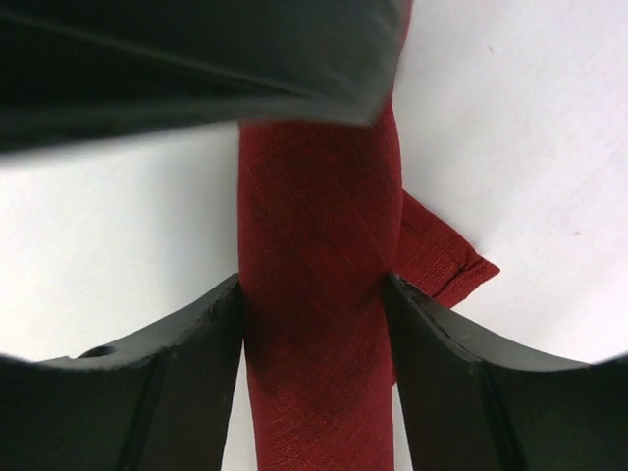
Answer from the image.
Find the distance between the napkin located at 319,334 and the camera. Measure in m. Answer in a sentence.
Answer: The napkin located at 319,334 is at a depth of 0.132 m.
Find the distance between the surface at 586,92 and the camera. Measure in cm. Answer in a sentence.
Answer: From where the picture was taken, the surface at 586,92 is about 15.8 cm away.
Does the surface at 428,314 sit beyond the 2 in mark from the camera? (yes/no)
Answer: yes
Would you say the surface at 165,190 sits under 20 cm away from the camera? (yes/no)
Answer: yes
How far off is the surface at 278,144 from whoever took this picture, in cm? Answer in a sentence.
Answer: The camera sees the surface at 278,144 at a depth of 12.3 cm.
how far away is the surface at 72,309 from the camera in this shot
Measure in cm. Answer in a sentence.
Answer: The depth of the surface at 72,309 is 15.3 cm.
